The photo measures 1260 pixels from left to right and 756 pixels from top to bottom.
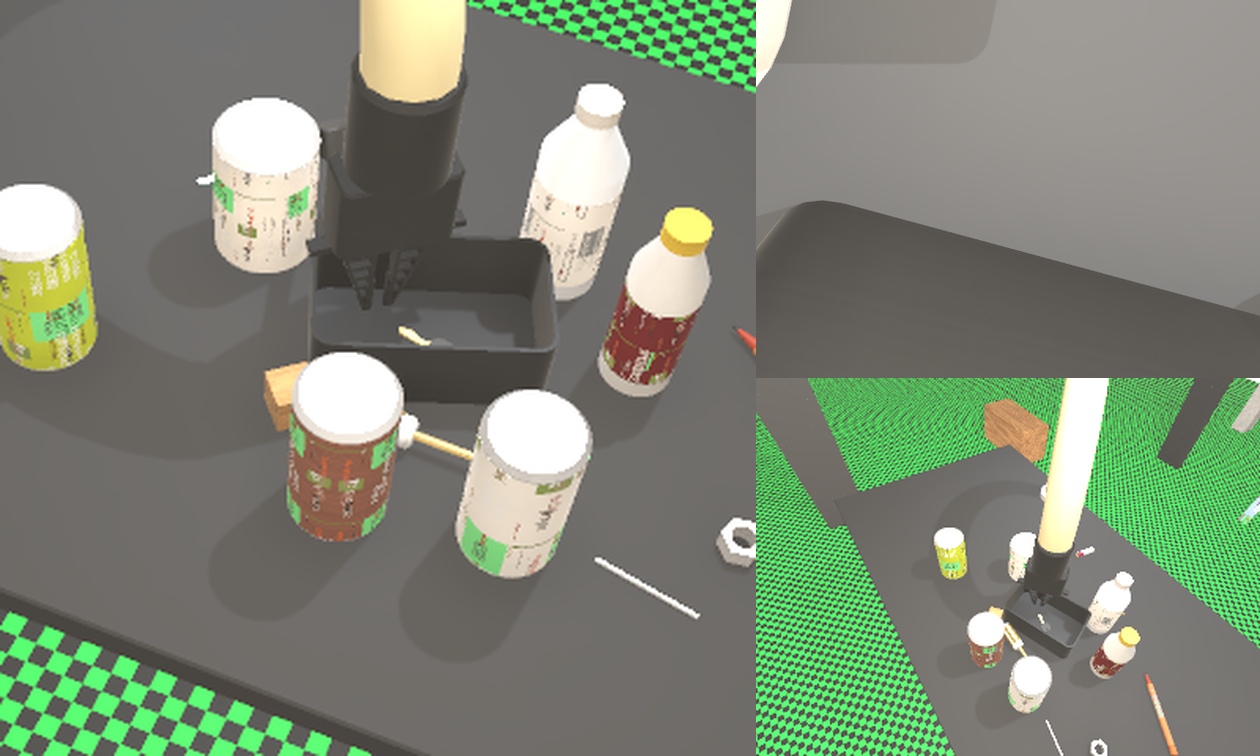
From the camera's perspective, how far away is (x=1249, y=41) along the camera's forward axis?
70mm

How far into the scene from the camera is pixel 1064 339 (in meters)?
0.080

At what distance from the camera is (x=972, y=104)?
0.077 metres

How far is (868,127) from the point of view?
3.14 inches

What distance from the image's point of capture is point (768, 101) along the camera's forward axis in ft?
0.252

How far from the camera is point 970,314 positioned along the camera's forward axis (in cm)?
7.7

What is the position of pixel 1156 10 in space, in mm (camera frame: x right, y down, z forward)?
(25, -31, 67)

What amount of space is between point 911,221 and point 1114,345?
0.053 meters

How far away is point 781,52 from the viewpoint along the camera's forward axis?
7.2cm

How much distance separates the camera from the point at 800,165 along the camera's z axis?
8.5 centimetres

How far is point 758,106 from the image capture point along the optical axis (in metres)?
0.077

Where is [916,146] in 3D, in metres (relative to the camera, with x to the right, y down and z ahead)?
(-0.019, -0.009, 0.082)

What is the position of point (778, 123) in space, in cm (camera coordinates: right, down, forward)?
(-4.6, -1.3, 7.9)
